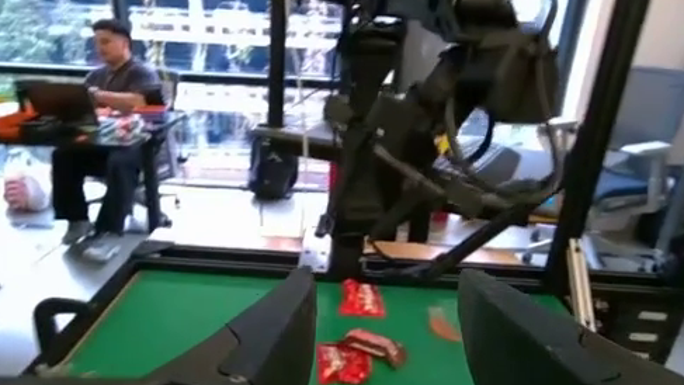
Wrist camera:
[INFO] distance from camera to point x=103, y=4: 303.4 cm
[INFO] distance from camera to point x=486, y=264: 82.3 cm
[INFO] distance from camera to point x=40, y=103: 194.2 cm
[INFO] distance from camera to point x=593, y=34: 311.0 cm
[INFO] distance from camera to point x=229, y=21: 323.2 cm
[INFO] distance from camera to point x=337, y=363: 56.4 cm
